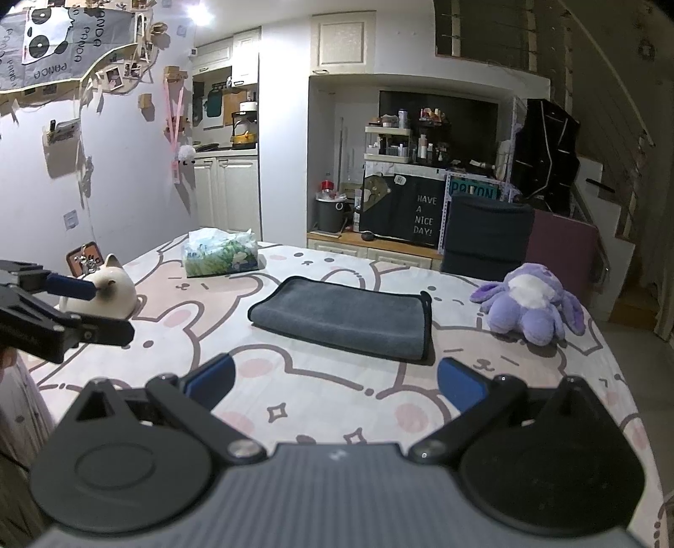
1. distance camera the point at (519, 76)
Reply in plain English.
The depth is 1.41m.
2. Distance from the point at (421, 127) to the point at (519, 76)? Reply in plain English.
~0.84m
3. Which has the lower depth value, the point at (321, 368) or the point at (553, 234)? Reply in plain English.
The nearer one is the point at (321, 368).
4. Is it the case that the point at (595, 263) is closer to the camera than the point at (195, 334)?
no
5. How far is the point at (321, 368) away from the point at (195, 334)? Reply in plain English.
Approximately 0.23m.
